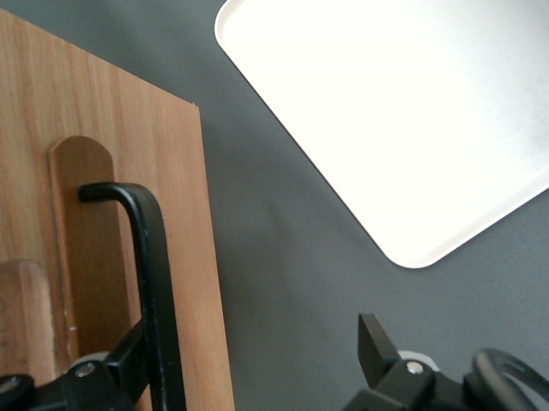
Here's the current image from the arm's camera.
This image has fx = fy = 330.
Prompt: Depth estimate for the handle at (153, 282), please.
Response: It's 12.1 centimeters away.

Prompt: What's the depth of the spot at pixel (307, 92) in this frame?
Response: Somewhere near 38.3 centimeters.

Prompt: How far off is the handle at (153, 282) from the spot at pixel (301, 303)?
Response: It comes to 29.8 centimeters.

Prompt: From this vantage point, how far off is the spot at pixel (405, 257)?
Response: 35.5 centimeters from the camera.

